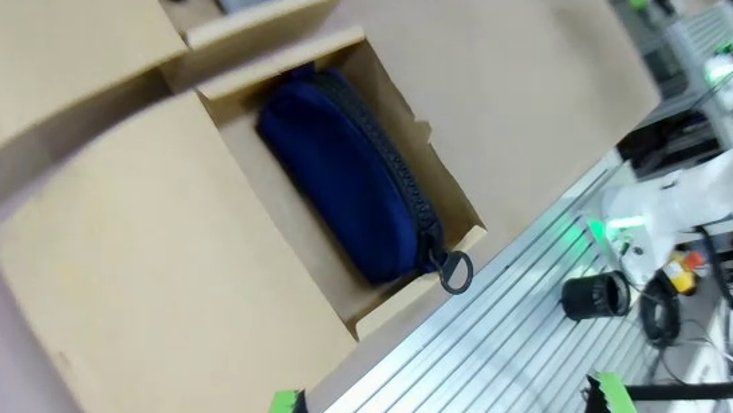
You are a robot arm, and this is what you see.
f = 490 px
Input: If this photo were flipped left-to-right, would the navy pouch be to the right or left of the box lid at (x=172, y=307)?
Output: Left
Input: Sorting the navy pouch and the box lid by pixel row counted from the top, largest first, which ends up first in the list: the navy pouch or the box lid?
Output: The box lid
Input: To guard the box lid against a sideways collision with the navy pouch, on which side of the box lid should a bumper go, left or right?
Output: Right
